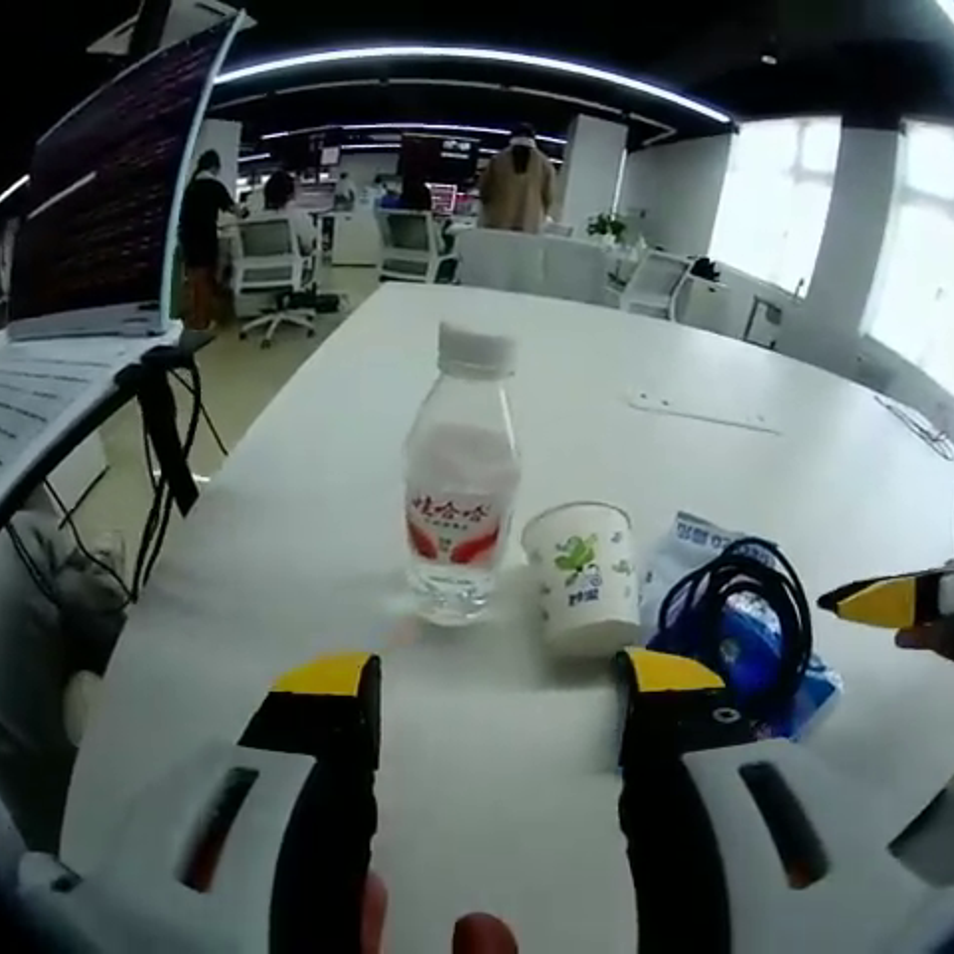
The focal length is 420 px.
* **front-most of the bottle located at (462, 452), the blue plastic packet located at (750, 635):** the bottle
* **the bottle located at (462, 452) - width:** 0.049 metres
